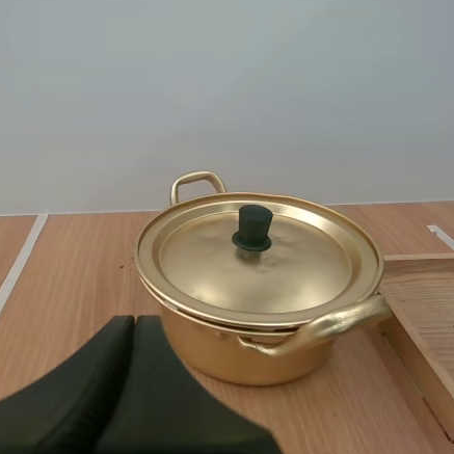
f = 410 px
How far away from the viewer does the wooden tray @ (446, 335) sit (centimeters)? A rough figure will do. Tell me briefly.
The wooden tray @ (446, 335) has a depth from the camera of 29 cm.
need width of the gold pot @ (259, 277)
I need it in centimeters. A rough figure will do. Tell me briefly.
The span of the gold pot @ (259, 277) from edge to edge is 16 cm.
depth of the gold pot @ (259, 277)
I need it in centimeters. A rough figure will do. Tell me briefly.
The range from the camera to the gold pot @ (259, 277) is 25 cm.
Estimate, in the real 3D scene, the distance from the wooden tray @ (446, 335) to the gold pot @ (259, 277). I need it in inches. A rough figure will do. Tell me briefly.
Going straight from the wooden tray @ (446, 335) to the gold pot @ (259, 277) covers 6 in.
